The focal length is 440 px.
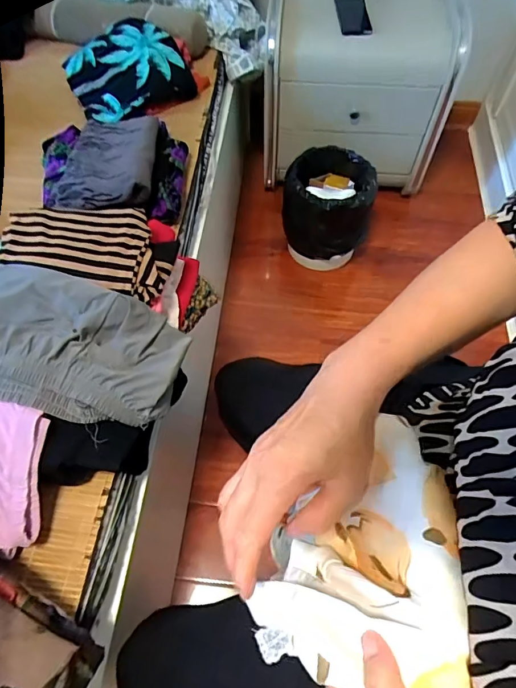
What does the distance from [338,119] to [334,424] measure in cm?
119.8

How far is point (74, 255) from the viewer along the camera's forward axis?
612mm

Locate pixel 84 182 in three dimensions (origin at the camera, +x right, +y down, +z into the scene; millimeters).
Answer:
(-297, -276, 755)

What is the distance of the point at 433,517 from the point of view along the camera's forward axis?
26.6cm

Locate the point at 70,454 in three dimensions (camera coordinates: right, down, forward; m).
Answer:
(-0.225, 0.133, 0.529)

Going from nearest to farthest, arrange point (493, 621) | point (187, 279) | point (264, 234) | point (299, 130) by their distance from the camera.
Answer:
1. point (493, 621)
2. point (187, 279)
3. point (299, 130)
4. point (264, 234)

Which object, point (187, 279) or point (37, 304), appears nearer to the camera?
point (37, 304)

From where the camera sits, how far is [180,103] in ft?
3.41

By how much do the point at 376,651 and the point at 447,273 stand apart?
0.840 feet

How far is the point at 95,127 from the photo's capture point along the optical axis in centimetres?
88.7

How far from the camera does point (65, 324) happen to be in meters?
0.58

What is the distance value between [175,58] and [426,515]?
1.10 meters

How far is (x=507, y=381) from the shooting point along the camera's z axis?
0.26m

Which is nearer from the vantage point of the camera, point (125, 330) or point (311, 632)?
point (311, 632)

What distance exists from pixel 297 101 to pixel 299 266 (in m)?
0.46

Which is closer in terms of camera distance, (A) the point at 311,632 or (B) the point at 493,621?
(B) the point at 493,621

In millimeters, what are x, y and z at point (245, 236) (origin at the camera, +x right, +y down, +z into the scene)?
(-41, -349, 1427)

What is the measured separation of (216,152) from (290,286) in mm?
411

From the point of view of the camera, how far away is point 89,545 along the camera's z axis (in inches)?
21.58

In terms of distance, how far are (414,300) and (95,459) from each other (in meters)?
0.41

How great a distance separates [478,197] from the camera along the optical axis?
1.68m

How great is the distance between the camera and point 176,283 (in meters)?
0.69

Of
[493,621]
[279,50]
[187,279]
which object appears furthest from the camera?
[279,50]
